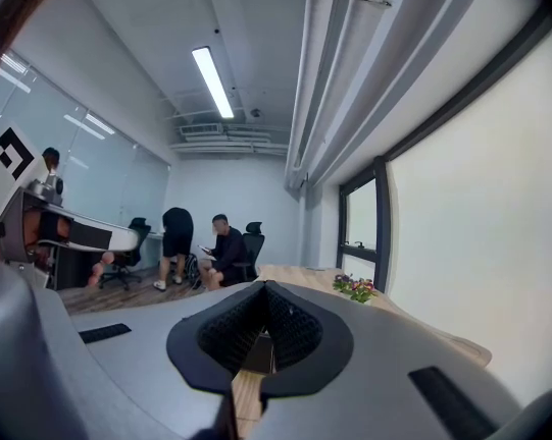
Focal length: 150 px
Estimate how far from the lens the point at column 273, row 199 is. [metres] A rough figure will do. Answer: 3.10 m
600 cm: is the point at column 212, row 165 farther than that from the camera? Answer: no
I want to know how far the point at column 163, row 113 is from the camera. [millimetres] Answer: 2335 mm
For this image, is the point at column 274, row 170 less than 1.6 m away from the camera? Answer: no
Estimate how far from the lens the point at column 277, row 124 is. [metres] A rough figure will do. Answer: 2.79 m
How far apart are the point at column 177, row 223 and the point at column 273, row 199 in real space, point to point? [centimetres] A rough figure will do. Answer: 185 cm
